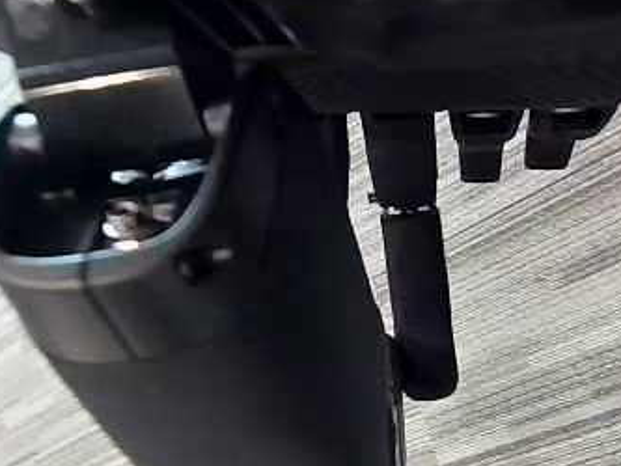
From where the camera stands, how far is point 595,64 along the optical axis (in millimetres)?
65

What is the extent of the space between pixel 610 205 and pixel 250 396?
0.549m

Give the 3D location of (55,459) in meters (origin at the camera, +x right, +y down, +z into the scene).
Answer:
(-0.431, 0.393, 1.055)

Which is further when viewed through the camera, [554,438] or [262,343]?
[554,438]

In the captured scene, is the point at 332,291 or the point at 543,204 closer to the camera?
the point at 332,291

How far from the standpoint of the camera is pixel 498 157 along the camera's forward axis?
0.467 feet

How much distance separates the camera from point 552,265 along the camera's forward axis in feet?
1.805

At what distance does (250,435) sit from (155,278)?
25 mm

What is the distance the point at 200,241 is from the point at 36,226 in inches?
0.64

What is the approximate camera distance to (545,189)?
560mm

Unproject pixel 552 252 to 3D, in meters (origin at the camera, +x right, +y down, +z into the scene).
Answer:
(0.253, 0.020, 0.551)

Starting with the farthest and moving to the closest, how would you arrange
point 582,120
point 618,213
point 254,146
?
point 618,213
point 582,120
point 254,146

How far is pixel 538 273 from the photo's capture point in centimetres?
55.9

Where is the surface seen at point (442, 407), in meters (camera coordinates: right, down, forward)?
(0.151, 0.199, 0.617)

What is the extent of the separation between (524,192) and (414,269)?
47.3 cm

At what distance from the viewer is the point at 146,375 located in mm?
61

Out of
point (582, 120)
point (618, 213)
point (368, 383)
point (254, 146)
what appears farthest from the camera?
point (618, 213)

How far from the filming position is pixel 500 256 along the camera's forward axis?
585 mm

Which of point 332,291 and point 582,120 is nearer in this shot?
point 332,291

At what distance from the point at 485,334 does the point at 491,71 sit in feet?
1.849

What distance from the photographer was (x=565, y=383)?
1.754 ft

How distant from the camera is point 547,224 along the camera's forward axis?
556 mm

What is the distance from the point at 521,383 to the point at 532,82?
558 mm
